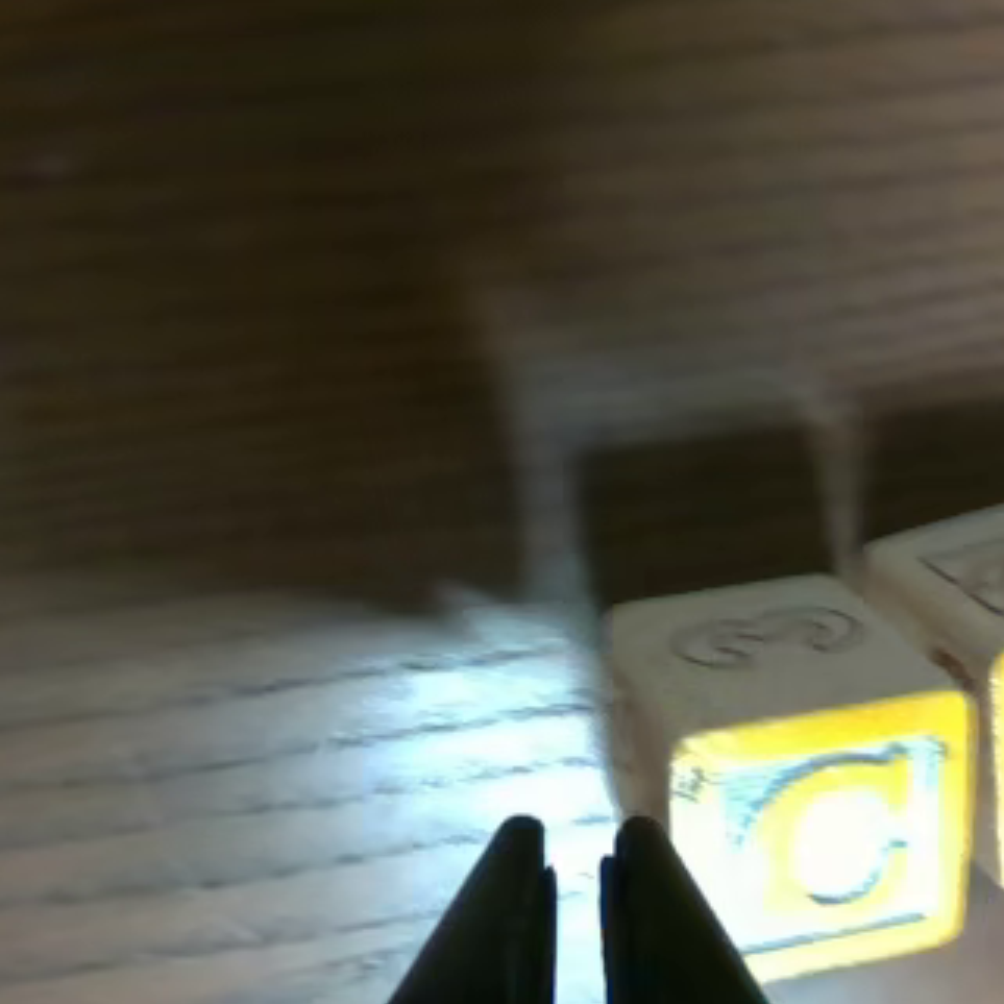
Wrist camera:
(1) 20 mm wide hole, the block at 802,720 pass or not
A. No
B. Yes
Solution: A
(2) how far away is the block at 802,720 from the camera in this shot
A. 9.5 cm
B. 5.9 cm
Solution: A
